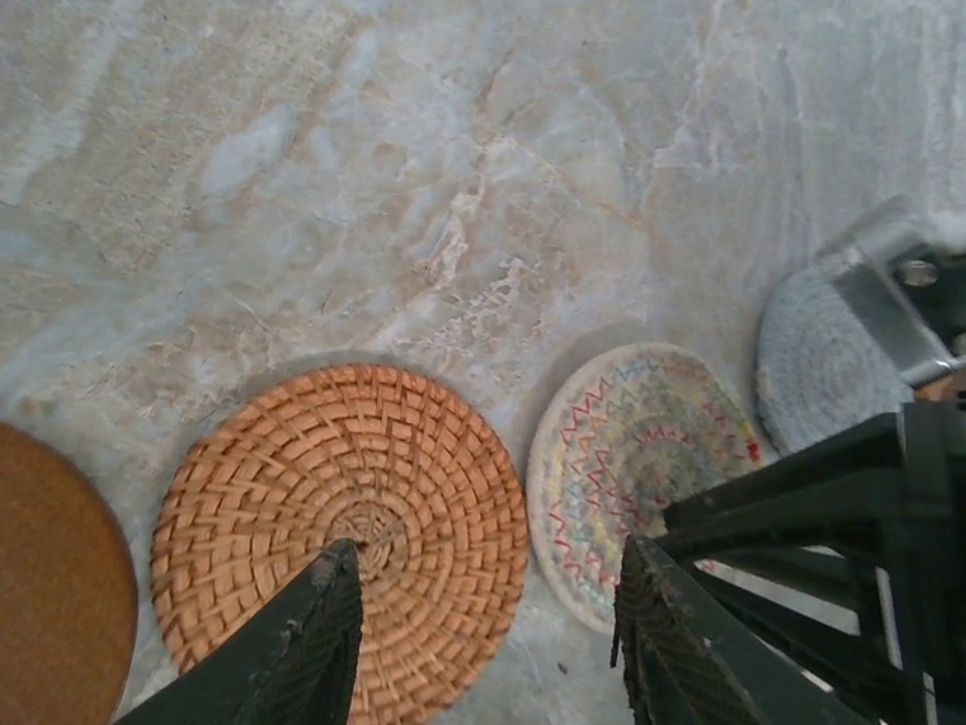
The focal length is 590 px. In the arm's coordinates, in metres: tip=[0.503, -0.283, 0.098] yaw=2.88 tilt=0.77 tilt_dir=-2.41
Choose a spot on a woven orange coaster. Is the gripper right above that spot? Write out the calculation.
Woven orange coaster: pixel (340, 521)
Spot straight below the gripper: (354, 519)
Offset right in the image ~ -0.004 m
Offset up in the image ~ -0.001 m
Image right, in the arm's axes = (cos(yaw), sin(yaw)) = (cos(2.88), sin(2.88)) = (-0.966, 0.259)
Image up, in the arm's axes = (-sin(yaw), cos(yaw)) = (-0.259, -0.966)
Move = offset right * image right + offset up * image up = -0.004 * (-0.966, 0.259) + (-0.001) * (-0.259, -0.966) = (0.004, 0.000) m
Target = tip + move = (0.503, -0.283) + (0.004, 0.000) = (0.507, -0.283) m
Length of the move = sqrt(0.004**2 + 0.000**2) = 0.004 m
Lined up (within 0.02 m)? 0.004 < 0.02, so yes
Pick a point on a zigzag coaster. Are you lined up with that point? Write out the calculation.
Zigzag coaster: pixel (640, 468)
Spot straight below the gripper: (354, 519)
Offset right in the image ~ 0.104 m
Offset up in the image ~ 0.011 m
Image right, in the arm's axes = (cos(yaw), sin(yaw)) = (cos(2.88), sin(2.88)) = (-0.966, 0.259)
Image up, in the arm's axes = (-sin(yaw), cos(yaw)) = (-0.259, -0.966)
Move = offset right * image right + offset up * image up = 0.104 * (-0.966, 0.259) + 0.011 * (-0.259, -0.966) = (-0.103, 0.016) m
Target = tip + move = (0.503, -0.283) + (-0.103, 0.016) = (0.400, -0.267) m
Length of the move = sqrt((-0.103)**2 + 0.016**2) = 0.104 m
Lined up (within 0.02 m)? 0.104 >= 0.02, so no
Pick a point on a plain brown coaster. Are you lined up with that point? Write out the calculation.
Plain brown coaster: pixel (55, 589)
Spot straight below the gripper: (354, 519)
Offset right in the image ~ -0.069 m
Offset up in the image ~ -0.011 m
Image right, in the arm's axes = (cos(yaw), sin(yaw)) = (cos(2.88), sin(2.88)) = (-0.966, 0.259)
Image up, in the arm's axes = (-sin(yaw), cos(yaw)) = (-0.259, -0.966)
Move = offset right * image right + offset up * image up = -0.069 * (-0.966, 0.259) + (-0.011) * (-0.259, -0.966) = (0.070, -0.007) m
Target = tip + move = (0.503, -0.283) + (0.070, -0.007) = (0.573, -0.290) m
Length of the move = sqrt(0.070**2 + (-0.007)**2) = 0.070 m
Lined up (within 0.02 m)? 0.070 >= 0.02, so no
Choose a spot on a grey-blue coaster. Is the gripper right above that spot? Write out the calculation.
Grey-blue coaster: pixel (815, 355)
Spot straight below the gripper: (354, 519)
Offset right in the image ~ 0.205 m
Offset up in the image ~ 0.059 m
Image right, in the arm's axes = (cos(yaw), sin(yaw)) = (cos(2.88), sin(2.88)) = (-0.966, 0.259)
Image up, in the arm's axes = (-sin(yaw), cos(yaw)) = (-0.259, -0.966)
Move = offset right * image right + offset up * image up = 0.205 * (-0.966, 0.259) + 0.059 * (-0.259, -0.966) = (-0.213, -0.004) m
Target = tip + move = (0.503, -0.283) + (-0.213, -0.004) = (0.290, -0.287) m
Length of the move = sqrt((-0.213)**2 + (-0.004)**2) = 0.213 m
Lined up (within 0.02 m)? 0.213 >= 0.02, so no
